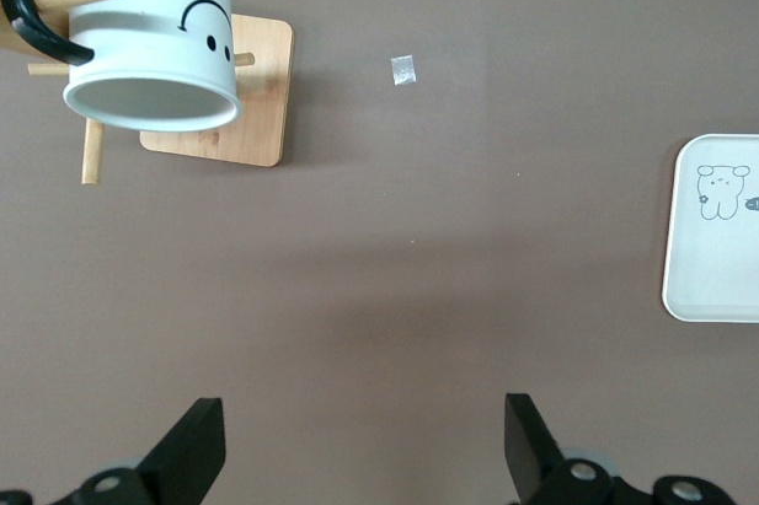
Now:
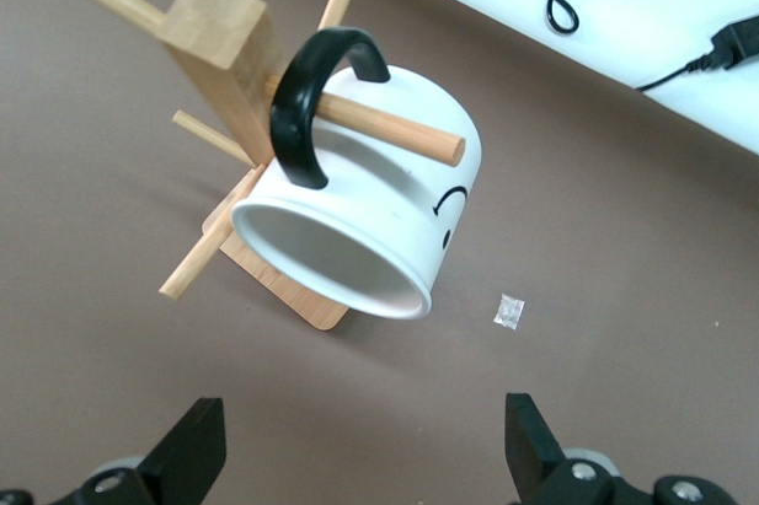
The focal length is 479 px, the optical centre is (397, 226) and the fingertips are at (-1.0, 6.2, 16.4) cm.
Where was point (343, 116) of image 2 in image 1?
[51, 2]
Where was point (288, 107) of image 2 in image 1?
[18, 18]
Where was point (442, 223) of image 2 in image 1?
[196, 33]
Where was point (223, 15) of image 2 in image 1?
out of view
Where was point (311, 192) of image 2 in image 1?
[89, 64]
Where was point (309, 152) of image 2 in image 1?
[59, 40]
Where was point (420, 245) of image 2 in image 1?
[184, 57]
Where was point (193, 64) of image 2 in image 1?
out of view
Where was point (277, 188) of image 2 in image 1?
[74, 74]
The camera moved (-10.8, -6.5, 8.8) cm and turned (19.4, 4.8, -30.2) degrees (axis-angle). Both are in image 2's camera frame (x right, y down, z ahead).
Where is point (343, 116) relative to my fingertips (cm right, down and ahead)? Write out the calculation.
Match in image 1: (51, 2)
Lens distortion: small
Corrected for the turn = (51, 2) rotated by (-19.4, -4.8, 30.2) degrees = (153, 31)
Parallax in x = 153 - 343 = -190 px
Pixels from centre = 153 - 397 = -244 px
Depth = (focal length * move right - pixels from centre * move ahead) / parallax = (479 * (-10.8) - (-244) * 8.8) / (-190) = (-5173.2 - (-2147.2)) / (-190) = -3026 / (-190) = 15.9 cm
Right of the camera = (x - centre x) * depth / focal length = (343 - 397) * 15.9 / 479 = -1.8 cm
Down from the camera = (y - centre y) * depth / focal length = (116 - 226) * 15.9 / 479 = -3.7 cm
From the fingertips = (right, down, depth) - fingertips = (-1.8, -3.7, 15.9) - (-1.0, 6.2, 16.4) = (-0.8, -9.9, -0.5) cm
If I closed now, would that point be between the fingertips? no
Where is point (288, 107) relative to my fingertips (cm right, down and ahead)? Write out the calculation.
Match in image 1: (18, 18)
Lens distortion: small
Corrected for the turn = (18, 18) rotated by (-19.4, -4.8, 30.2) degrees = (117, 26)
Parallax in x = 117 - 288 = -171 px
Pixels from centre = 117 - 397 = -280 px
Depth = (focal length * move right - pixels from centre * move ahead) / parallax = (479 * (-10.8) - (-280) * 8.8) / (-171) = (-5173.2 - (-2464)) / (-171) = -2709.2 / (-171) = 15.8 cm
Right of the camera = (x - centre x) * depth / focal length = (288 - 397) * 15.8 / 479 = -3.6 cm
Down from the camera = (y - centre y) * depth / focal length = (107 - 226) * 15.8 / 479 = -3.9 cm
From the fingertips = (right, down, depth) - fingertips = (-3.6, -3.9, 15.8) - (-1.0, 6.2, 16.4) = (-2.6, -10.1, -0.6) cm
If I closed now, would that point be between the fingertips? no
